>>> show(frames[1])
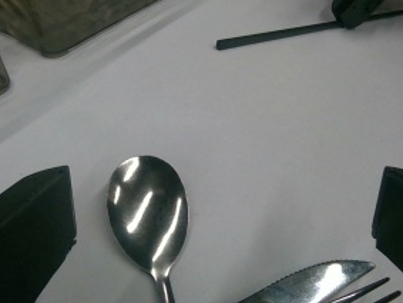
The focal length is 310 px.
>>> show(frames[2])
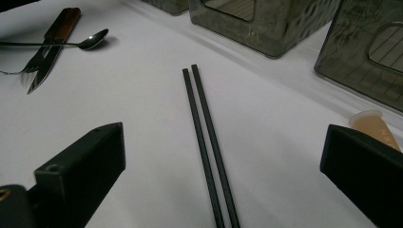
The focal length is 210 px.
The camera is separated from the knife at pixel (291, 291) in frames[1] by 125 millimetres.
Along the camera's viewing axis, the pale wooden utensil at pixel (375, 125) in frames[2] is 144 millimetres out.
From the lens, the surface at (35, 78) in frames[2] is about 248 millimetres away.
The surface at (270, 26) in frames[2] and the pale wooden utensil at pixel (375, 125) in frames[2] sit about 125 millimetres from each other.
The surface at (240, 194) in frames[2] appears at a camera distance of 137 millimetres.
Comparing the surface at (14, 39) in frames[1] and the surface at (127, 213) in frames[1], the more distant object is the surface at (14, 39) in frames[1].
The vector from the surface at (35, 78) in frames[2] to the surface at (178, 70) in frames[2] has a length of 177 millimetres.
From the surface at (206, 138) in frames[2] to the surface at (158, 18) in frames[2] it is 241 millimetres.
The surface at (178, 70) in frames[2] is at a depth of 231 millimetres.
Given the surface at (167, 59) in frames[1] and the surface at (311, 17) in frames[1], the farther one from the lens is the surface at (311, 17) in frames[1].
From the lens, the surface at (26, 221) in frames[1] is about 66 millimetres away.
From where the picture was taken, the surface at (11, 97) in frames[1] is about 179 millimetres away.
